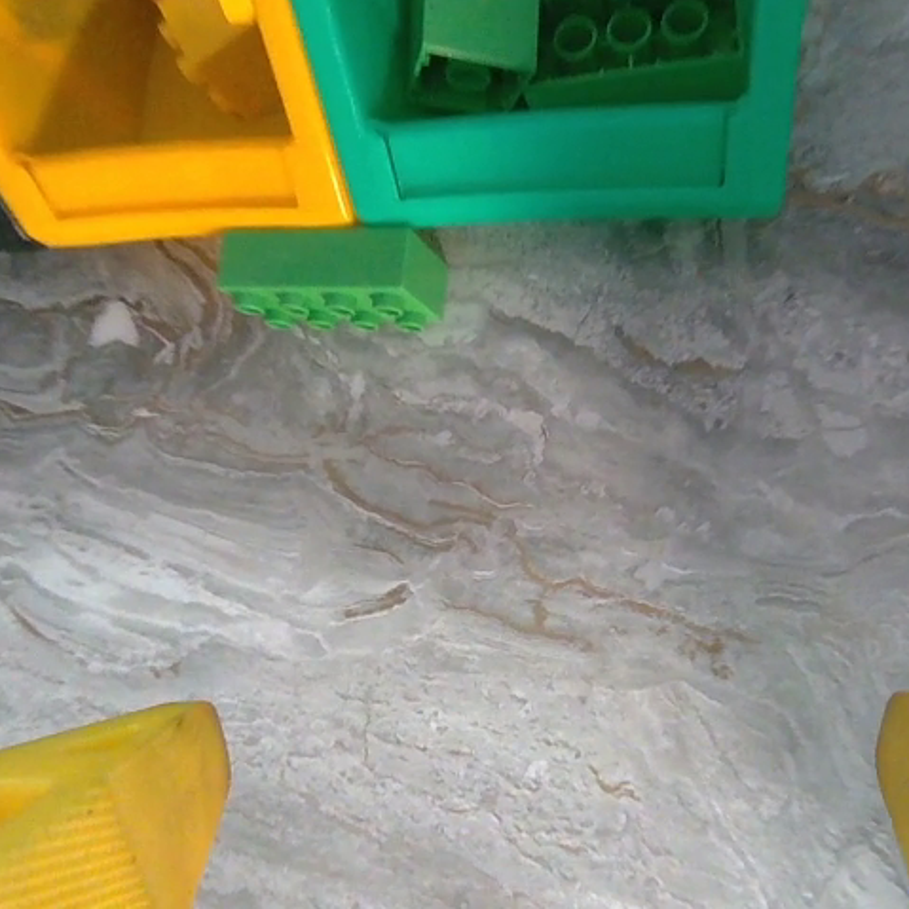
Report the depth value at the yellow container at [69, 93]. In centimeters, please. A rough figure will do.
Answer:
Maybe 25 cm.
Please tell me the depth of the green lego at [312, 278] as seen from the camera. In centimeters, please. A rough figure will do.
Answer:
That's 22 cm.
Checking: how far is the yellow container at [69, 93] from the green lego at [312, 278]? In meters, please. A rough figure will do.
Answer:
Close to 0.12 m.
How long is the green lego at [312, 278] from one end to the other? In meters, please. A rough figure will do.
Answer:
0.07 m.
